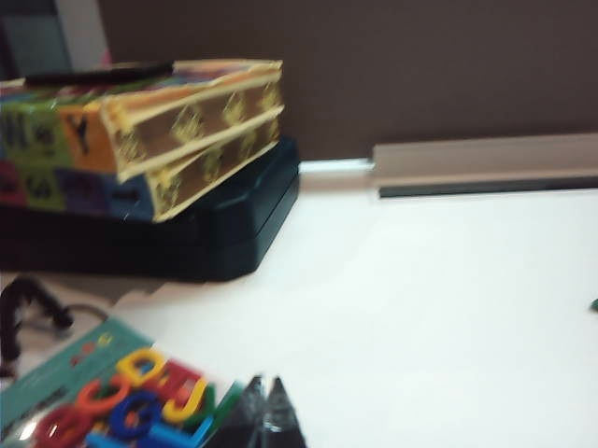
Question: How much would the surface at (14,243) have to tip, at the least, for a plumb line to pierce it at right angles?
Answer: 87 deg

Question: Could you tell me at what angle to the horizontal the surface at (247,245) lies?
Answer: 88 deg

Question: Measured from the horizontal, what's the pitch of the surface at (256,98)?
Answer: 86 deg

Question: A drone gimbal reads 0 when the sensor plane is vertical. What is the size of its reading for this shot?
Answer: 25 deg

